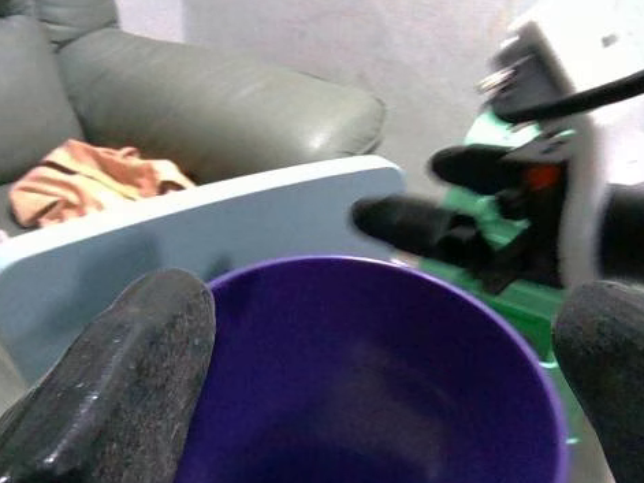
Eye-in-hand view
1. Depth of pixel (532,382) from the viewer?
0.378 m
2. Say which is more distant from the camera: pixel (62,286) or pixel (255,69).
Pixel (255,69)
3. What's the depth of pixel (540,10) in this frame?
0.181 m
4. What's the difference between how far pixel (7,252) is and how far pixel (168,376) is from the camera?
0.293 m
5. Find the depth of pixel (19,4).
0.928 m
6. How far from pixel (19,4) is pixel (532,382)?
0.972 m
